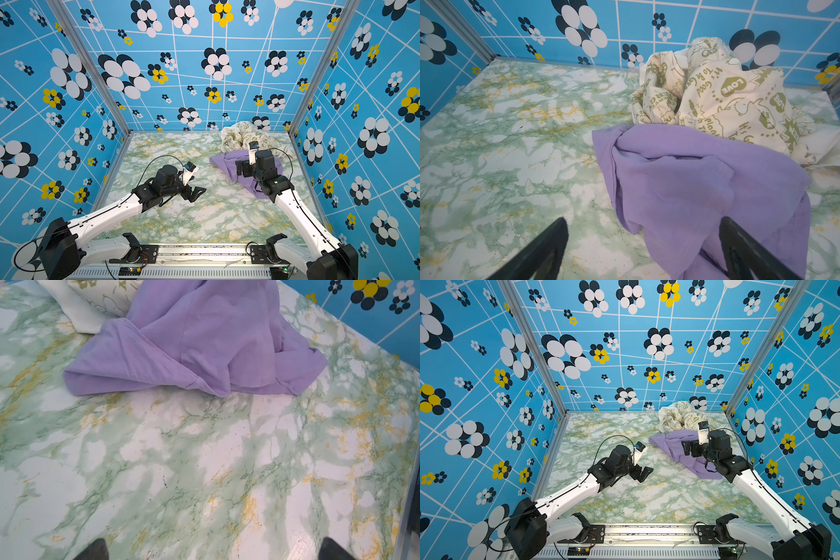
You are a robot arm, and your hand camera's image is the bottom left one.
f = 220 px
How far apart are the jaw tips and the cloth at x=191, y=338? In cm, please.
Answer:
Approximately 22.7 cm.
